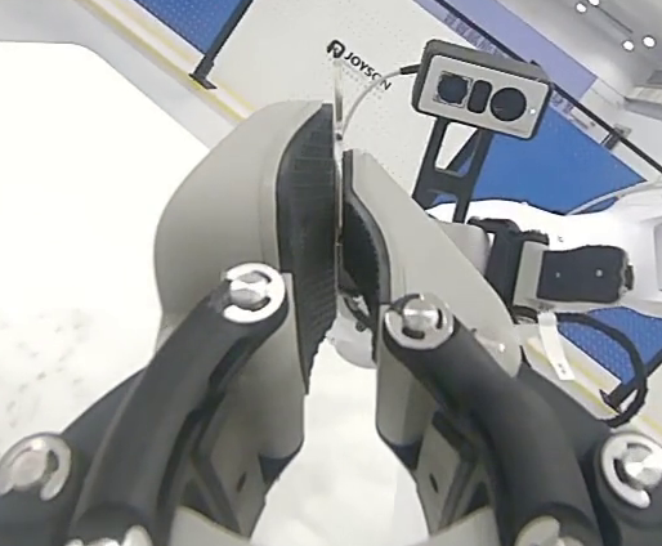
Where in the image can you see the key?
(335, 98)

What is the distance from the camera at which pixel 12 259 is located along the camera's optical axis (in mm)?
437

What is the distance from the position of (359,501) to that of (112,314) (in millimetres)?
240

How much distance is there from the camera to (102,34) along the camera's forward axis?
323.9cm

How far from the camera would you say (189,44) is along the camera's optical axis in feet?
11.931

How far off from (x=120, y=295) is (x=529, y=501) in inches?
18.06

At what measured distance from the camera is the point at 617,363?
144.65 inches

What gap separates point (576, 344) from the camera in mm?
3681

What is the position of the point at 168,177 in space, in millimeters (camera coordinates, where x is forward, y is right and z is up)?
(689, -183, 107)

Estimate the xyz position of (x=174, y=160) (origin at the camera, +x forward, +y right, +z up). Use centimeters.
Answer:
(73.9, -19.0, 13.6)

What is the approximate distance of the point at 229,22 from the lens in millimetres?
3527

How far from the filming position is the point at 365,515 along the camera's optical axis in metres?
0.506

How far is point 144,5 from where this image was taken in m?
3.595
